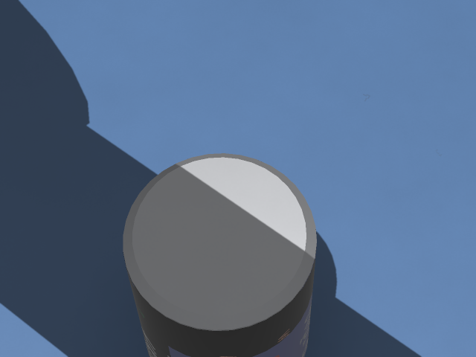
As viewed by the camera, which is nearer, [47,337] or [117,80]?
[47,337]

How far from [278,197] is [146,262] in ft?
0.186

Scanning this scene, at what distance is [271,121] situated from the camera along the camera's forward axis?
60.9 cm

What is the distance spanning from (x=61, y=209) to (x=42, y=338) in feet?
0.216

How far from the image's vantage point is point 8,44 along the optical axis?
2.078 ft

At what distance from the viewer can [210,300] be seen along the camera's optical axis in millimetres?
447

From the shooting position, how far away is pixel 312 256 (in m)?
0.458

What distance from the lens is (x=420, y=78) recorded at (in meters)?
0.619

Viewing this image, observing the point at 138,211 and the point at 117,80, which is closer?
the point at 138,211

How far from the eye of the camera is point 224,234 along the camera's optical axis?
1.508 feet

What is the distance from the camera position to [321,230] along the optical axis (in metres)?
0.581

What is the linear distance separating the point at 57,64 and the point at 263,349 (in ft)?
0.727

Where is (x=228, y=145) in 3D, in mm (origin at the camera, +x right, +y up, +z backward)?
(-5, 16, -603)

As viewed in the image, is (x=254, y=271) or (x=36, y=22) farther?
(x=36, y=22)

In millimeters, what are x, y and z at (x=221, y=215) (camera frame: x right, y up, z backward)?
(-6, -14, -463)

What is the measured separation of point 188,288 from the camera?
45.0 centimetres

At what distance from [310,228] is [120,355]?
0.450 feet
